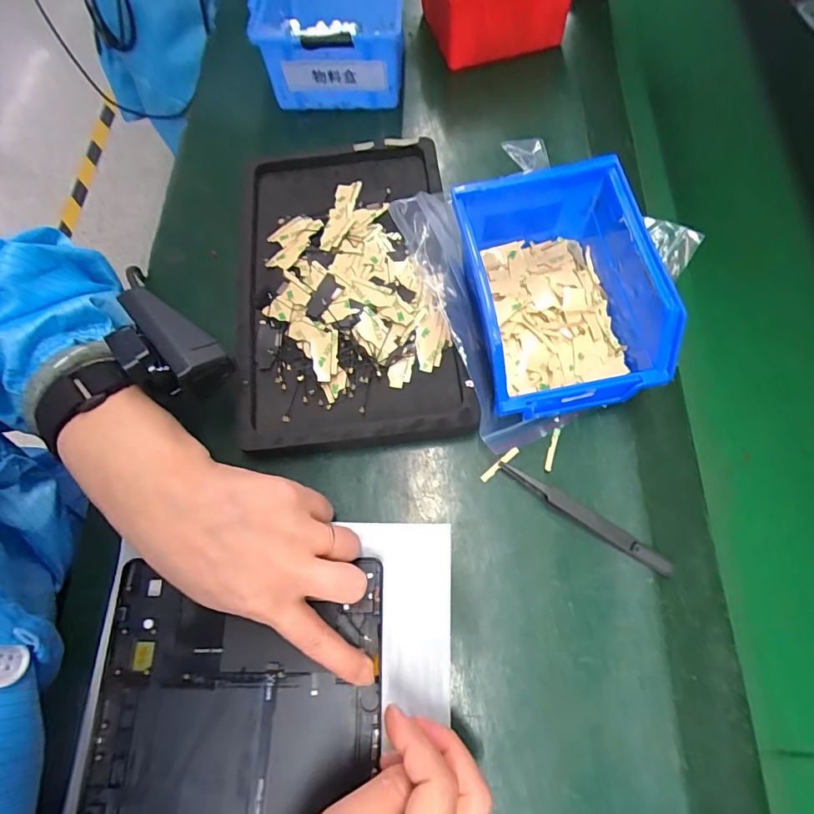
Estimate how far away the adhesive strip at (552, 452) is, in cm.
30.1
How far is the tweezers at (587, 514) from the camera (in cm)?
28.3
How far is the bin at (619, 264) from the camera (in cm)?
30.2
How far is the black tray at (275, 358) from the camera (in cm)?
35.0
